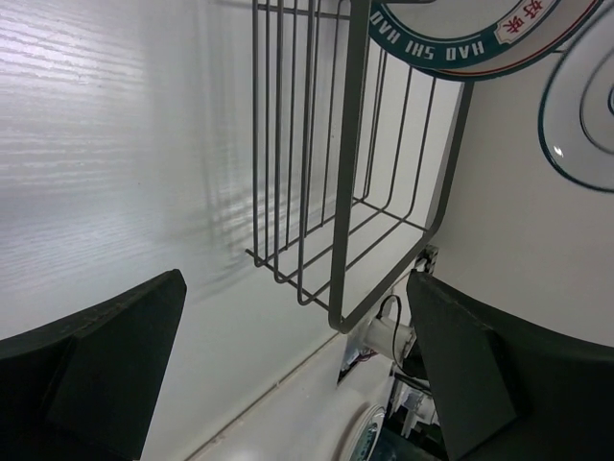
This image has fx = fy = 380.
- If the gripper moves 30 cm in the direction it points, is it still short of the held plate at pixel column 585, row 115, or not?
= No.
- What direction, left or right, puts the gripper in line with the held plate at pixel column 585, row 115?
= right
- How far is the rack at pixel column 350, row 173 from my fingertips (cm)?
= 8.4
